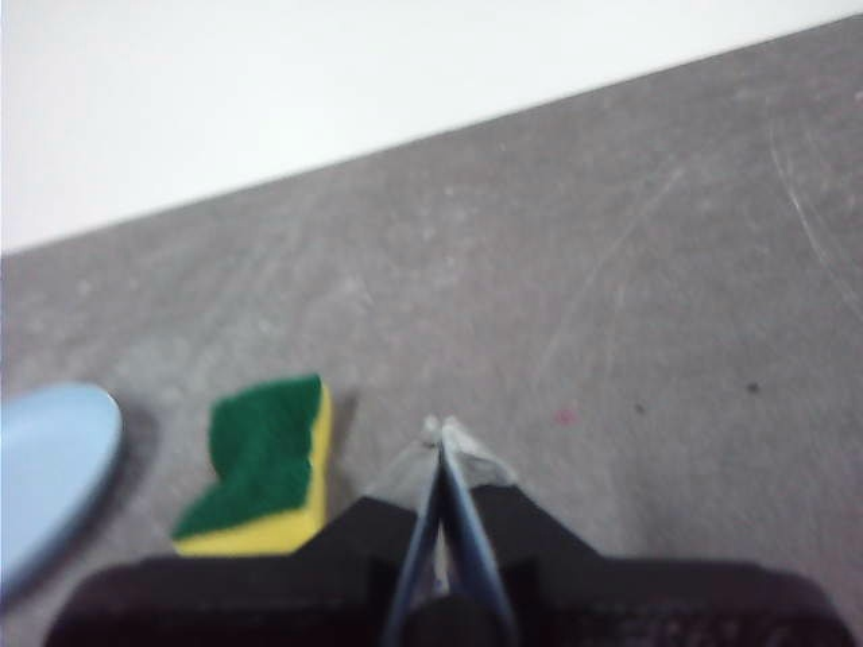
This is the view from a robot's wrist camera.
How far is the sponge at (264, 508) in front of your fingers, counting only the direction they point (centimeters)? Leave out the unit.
11.0

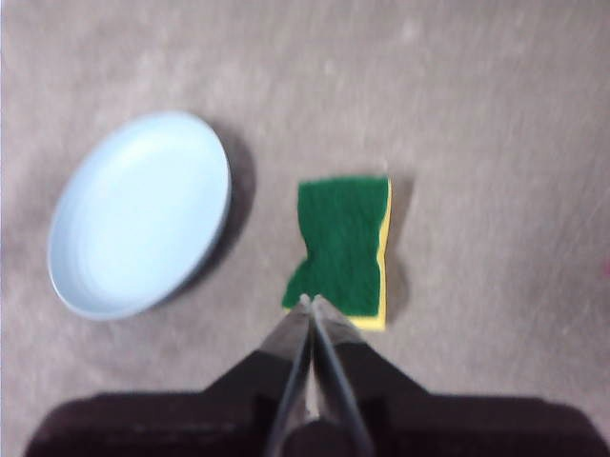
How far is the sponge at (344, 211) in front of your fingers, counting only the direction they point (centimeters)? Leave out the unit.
15.8

